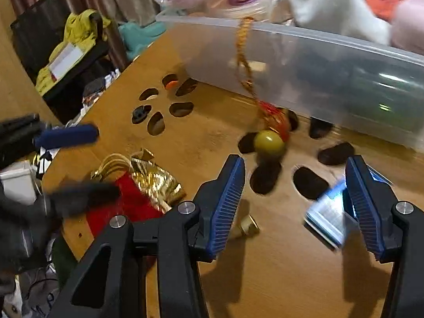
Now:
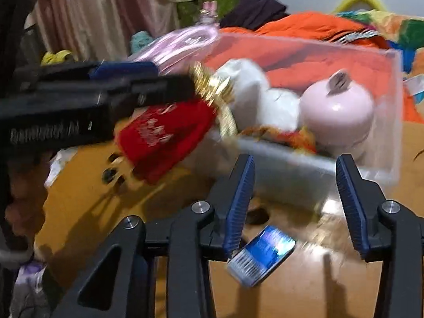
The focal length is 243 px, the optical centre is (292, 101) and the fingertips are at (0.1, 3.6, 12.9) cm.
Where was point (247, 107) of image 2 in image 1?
[335, 12]
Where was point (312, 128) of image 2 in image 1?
[411, 41]
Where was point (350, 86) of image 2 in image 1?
out of view
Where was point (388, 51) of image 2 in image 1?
out of view
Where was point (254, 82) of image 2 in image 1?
out of view
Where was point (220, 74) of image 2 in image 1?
out of view
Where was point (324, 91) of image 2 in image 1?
[422, 4]
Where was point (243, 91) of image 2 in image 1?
out of view
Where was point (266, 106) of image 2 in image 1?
[360, 11]
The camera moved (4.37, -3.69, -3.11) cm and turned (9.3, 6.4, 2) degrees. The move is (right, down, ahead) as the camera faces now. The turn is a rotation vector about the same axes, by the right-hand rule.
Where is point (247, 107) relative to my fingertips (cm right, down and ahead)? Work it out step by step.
Same point in image 1: (335, 12)
Lens distortion: small
With the camera's turn undone = (335, 12) rotated by (-9.3, -6.4, -2) degrees = (304, 55)
Shift in x = 304 − 247 = 57 px
Pixels from centre = 304 − 292 = 12 px
Depth = (focal length × move right − pixels from centre × move ahead) ÷ shift = (243 × 4.37 − 12 × (-3.11)) ÷ 57 = (1061.91 − (-37.32)) ÷ 57 = 1099.23 ÷ 57 = 19.3 cm
Right of the camera = (x − centre x) × depth ÷ focal length = (247 − 292) × 19.3 ÷ 243 = -3.6 cm
Down from the camera = (y − centre y) × depth ÷ focal length = (107 − 101) × 19.3 ÷ 243 = 0.5 cm
Offset = (right, down, depth) − fingertips = (-3.6, 0.5, 19.3) − (0.1, 3.6, 12.9) = (-3.7, -3.1, 6.4) cm
Would the fingertips close on that exact spot? no
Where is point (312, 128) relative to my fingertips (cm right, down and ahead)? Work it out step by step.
Same point in image 1: (411, 41)
Lens distortion: too large to triangulate
Estimated depth ≈ 17.9 cm
Right of the camera = (x − centre x) × depth ÷ focal length = (312 − 292) × 17.9 ÷ 243 = 1.5 cm
Down from the camera = (y − centre y) × depth ÷ focal length = (128 − 101) × 17.9 ÷ 243 = 2.0 cm
Offset = (right, down, depth) − fingertips = (1.5, 2.0, 17.9) − (0.1, 3.6, 12.9) = (1.4, -1.6, 5.0) cm
Would the fingertips close on that exact spot? no
